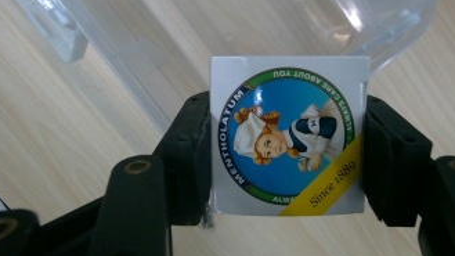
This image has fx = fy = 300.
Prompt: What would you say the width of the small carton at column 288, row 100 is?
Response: 4.3 cm wide.

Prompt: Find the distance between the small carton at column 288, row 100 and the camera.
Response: Around 8.6 cm.

